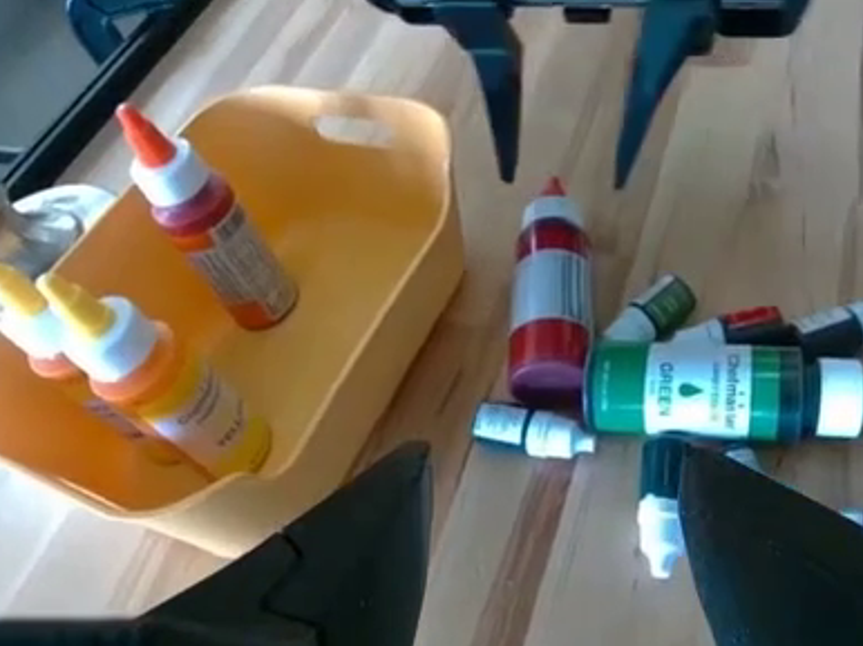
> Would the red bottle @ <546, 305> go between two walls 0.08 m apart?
Yes.
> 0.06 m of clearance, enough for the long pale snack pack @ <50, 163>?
This image doesn't seem to have a long pale snack pack in it.
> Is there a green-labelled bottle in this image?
Yes.
